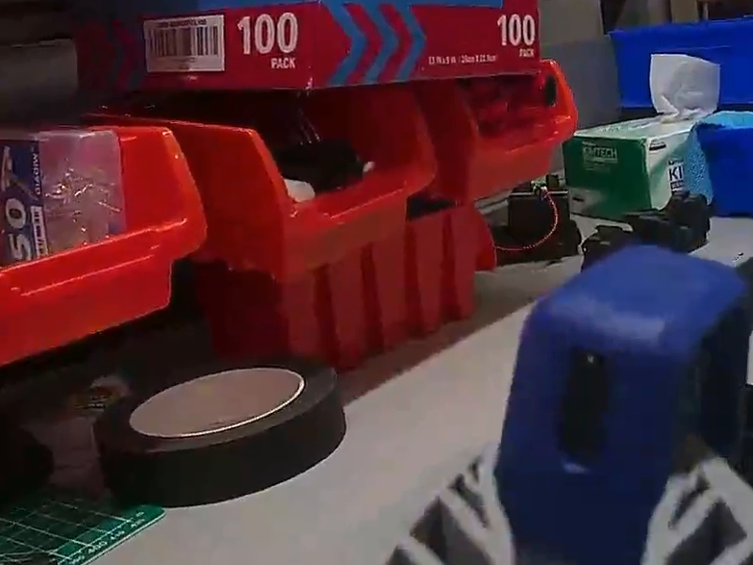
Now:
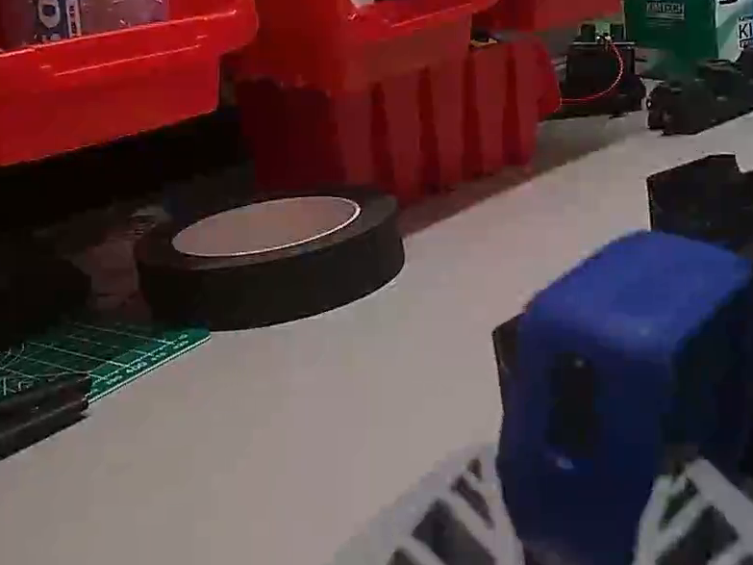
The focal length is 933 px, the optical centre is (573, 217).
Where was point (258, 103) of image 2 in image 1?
[210, 279]
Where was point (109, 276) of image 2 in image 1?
[70, 450]
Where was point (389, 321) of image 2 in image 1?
[329, 497]
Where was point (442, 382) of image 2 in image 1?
hidden
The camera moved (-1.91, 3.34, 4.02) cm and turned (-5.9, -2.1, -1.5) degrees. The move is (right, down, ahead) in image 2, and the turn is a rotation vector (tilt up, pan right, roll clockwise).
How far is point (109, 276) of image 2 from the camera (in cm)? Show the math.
Same point in image 1: (70, 450)
Lens distortion: too large to triangulate
Estimated depth ≈ 41.5 cm
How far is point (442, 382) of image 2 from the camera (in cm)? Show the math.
Same point in image 1: hidden, so can't triangulate
Estimated depth ≈ 29.5 cm
